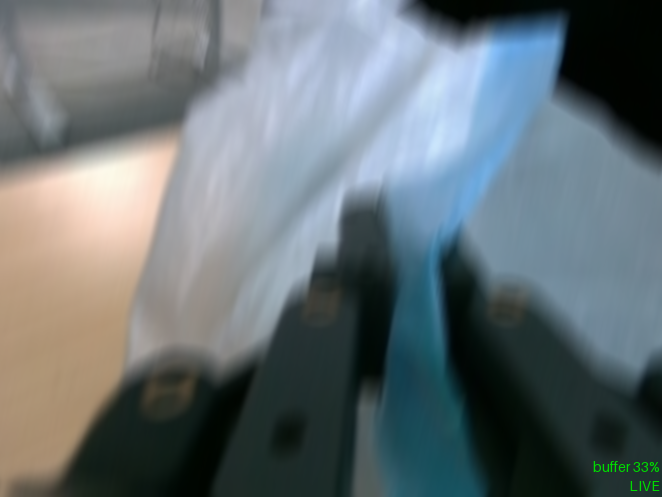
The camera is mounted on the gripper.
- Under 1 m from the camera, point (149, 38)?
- no
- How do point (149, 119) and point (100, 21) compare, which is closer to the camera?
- point (149, 119)
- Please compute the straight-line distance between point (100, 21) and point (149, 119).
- 0.91 m
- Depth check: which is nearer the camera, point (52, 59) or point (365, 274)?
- point (365, 274)
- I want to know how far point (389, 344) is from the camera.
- 0.09 m
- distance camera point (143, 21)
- 2.28 m
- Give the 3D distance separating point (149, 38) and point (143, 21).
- 0.20 m
